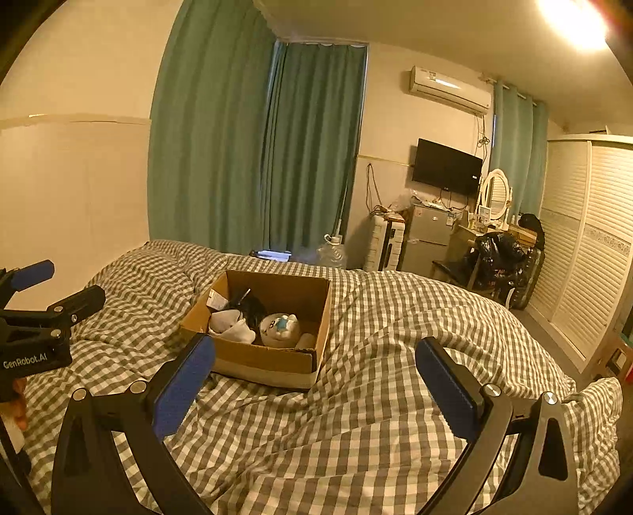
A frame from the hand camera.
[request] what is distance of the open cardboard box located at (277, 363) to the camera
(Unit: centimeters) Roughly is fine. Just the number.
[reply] 32
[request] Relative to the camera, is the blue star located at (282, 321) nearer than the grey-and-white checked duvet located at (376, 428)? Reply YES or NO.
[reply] NO.
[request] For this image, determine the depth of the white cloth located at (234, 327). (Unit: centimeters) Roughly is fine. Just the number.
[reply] 39
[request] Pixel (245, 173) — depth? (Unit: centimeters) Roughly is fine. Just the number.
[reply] 196
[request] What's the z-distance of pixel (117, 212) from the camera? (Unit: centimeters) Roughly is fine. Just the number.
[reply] 67
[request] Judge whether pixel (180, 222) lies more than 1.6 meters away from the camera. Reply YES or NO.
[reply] NO.
